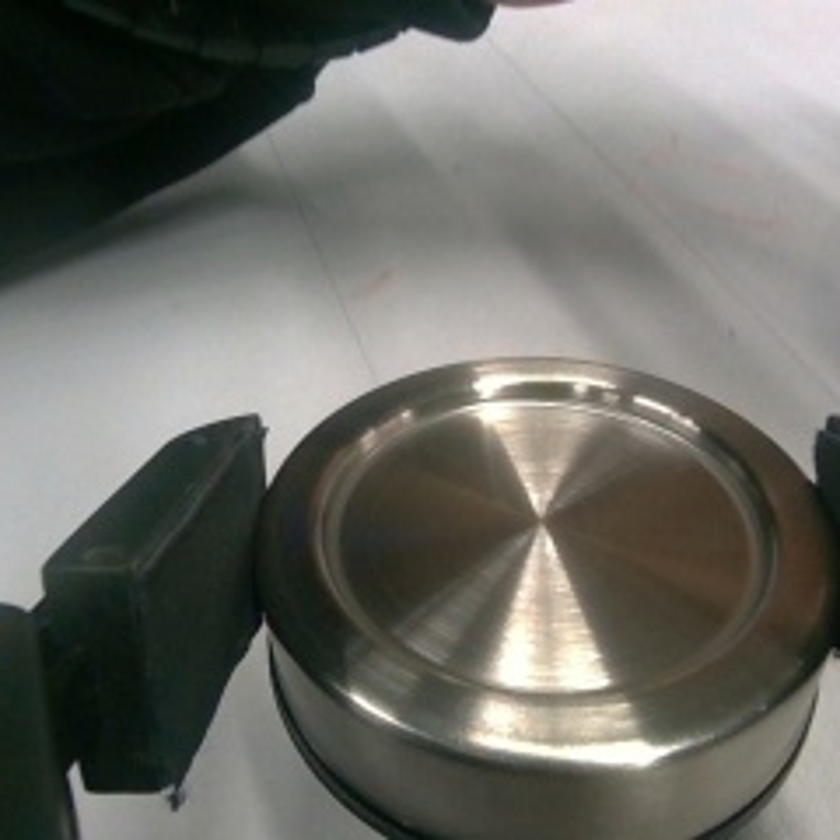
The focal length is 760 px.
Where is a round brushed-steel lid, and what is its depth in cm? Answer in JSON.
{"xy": [547, 568], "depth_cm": 8.2}
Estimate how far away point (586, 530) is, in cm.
8.6
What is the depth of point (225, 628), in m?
0.080
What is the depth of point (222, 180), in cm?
23.7
